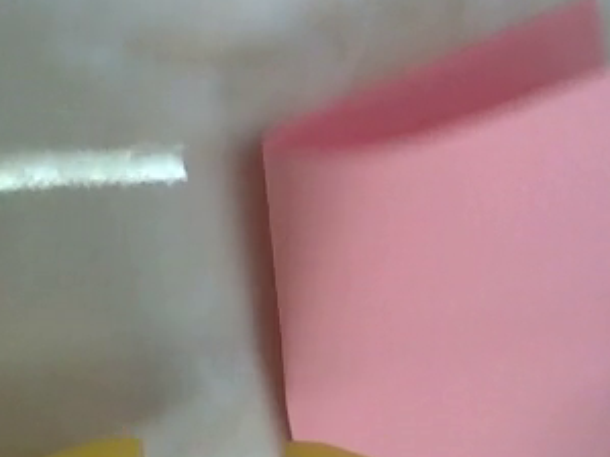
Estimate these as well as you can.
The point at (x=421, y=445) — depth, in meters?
0.138 meters

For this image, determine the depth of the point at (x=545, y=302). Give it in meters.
0.157 meters

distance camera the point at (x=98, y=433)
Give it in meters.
0.098 meters

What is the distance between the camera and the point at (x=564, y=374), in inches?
6.5 inches

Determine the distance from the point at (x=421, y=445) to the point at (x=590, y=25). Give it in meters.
0.085 meters

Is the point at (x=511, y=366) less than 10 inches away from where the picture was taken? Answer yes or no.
yes

